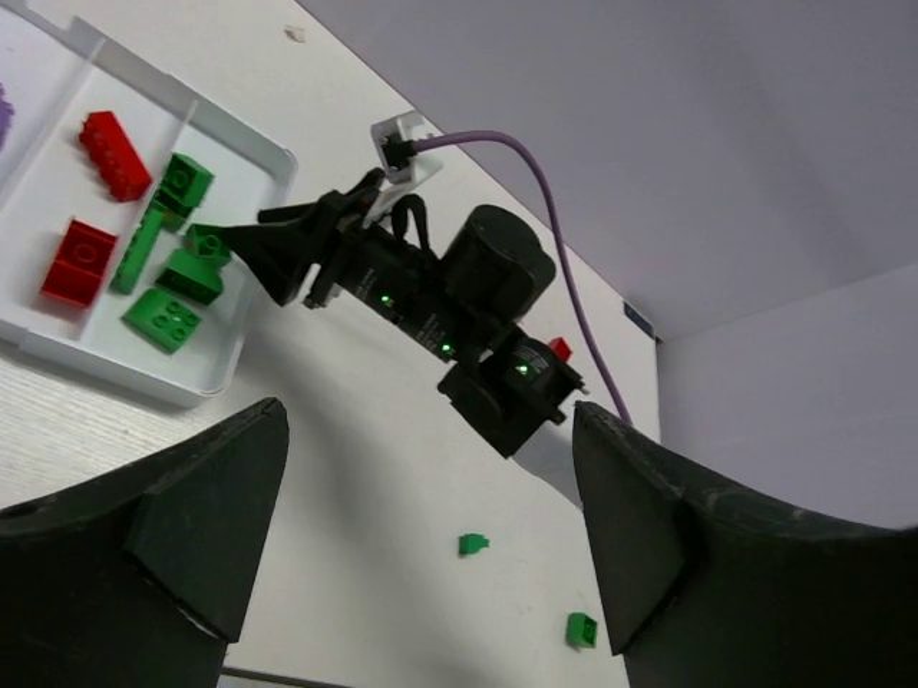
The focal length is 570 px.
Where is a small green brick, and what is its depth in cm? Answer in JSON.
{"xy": [158, 316], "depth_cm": 43.7}
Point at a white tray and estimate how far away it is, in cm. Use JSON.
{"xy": [68, 72], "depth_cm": 46.6}
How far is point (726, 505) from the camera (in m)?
0.078
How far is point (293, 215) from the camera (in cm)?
46.3
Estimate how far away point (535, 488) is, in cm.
72.9
